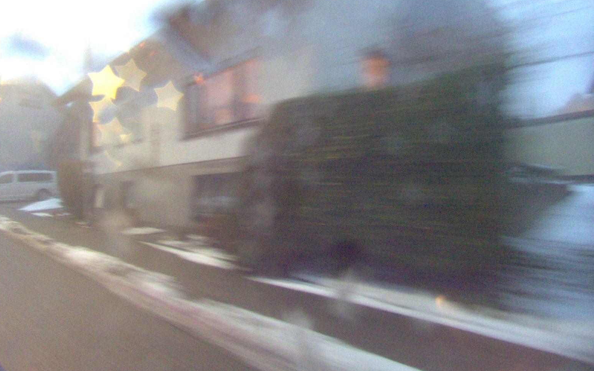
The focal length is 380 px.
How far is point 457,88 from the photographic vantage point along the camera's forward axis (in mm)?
3628

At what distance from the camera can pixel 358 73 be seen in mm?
4341

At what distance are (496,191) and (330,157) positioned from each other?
71.6 inches

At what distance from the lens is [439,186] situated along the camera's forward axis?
3729mm

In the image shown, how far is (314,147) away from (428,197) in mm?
1556

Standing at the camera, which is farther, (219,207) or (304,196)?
(219,207)

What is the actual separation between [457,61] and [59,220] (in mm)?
12400

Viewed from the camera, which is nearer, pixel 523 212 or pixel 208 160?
pixel 523 212

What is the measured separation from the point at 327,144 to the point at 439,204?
150cm

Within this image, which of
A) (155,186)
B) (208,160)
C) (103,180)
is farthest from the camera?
(103,180)

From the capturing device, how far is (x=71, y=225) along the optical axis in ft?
34.9

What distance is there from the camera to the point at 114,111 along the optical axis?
491 inches

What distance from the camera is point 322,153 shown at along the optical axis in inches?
185

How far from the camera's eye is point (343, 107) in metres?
4.50

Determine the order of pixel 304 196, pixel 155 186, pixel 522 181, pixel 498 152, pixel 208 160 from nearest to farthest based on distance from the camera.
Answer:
1. pixel 522 181
2. pixel 498 152
3. pixel 304 196
4. pixel 208 160
5. pixel 155 186

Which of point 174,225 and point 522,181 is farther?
point 174,225

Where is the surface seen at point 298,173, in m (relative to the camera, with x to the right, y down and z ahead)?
(0.01, -0.15, 4.94)

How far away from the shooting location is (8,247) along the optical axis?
7.97 meters

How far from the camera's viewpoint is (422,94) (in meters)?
3.89

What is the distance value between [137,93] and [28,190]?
15.3 metres

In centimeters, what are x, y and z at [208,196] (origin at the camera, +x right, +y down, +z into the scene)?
(-220, 26, 939)

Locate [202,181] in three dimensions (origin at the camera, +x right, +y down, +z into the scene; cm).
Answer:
(-229, -11, 913)

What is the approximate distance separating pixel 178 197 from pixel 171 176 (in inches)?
26.4
